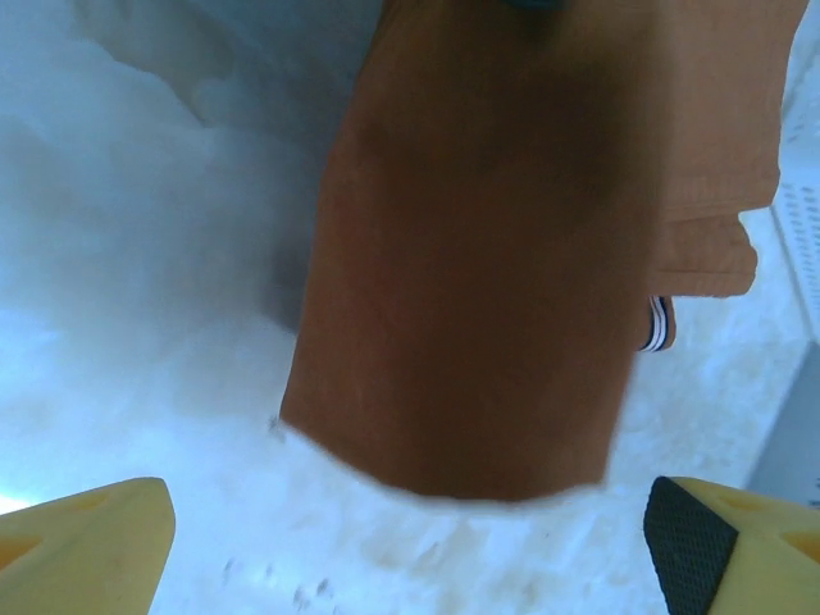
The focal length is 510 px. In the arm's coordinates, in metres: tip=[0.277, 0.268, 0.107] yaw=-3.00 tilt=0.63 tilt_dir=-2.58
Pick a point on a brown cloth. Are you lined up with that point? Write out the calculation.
Brown cloth: pixel (496, 210)
Going straight down, the gripper lands at: (356, 454)
Error right in the picture: about 0.025 m
Error up in the picture: about 0.053 m
Picture right, in the arm's axes = (cos(yaw), sin(yaw)) = (cos(-3.00), sin(-3.00)) = (-0.990, -0.141)
Picture up, in the arm's axes = (-sin(yaw), cos(yaw)) = (0.141, -0.990)
Move = error right * picture right + error up * picture up = 0.025 * (-0.990, -0.141) + 0.053 * (0.141, -0.990) = (-0.017, -0.056) m
New position = tip + move = (0.277, 0.268) + (-0.017, -0.056) = (0.260, 0.212) m
Length of the move = sqrt((-0.017)^2 + (-0.056)^2) = 0.059 m
Lined up (within 0.02 m)? 0.059 >= 0.02, so no
